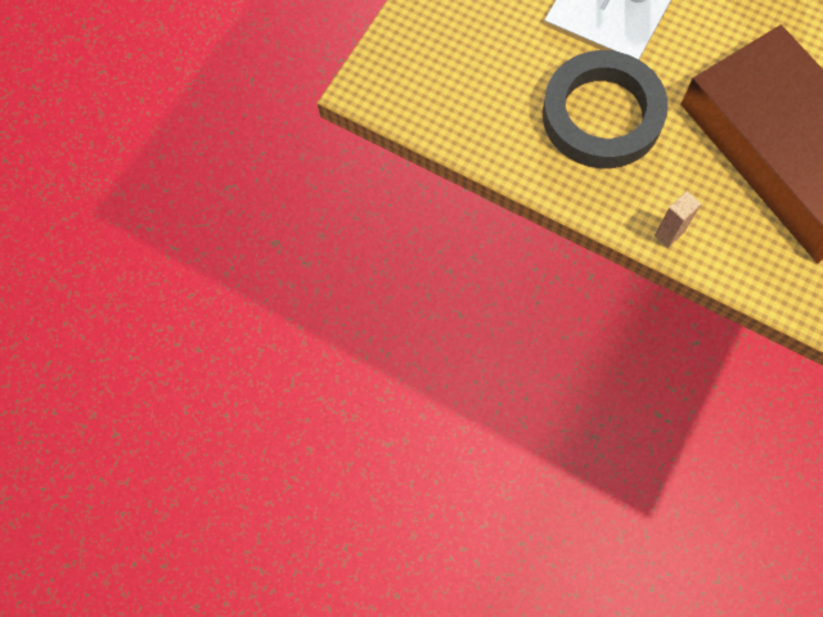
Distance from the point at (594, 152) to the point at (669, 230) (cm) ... 10.1
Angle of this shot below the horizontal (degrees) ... 71
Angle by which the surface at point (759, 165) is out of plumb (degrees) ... 1
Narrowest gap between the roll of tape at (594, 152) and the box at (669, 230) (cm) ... 6.7
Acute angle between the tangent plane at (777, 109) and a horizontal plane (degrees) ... 0
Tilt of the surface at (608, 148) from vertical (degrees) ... 90
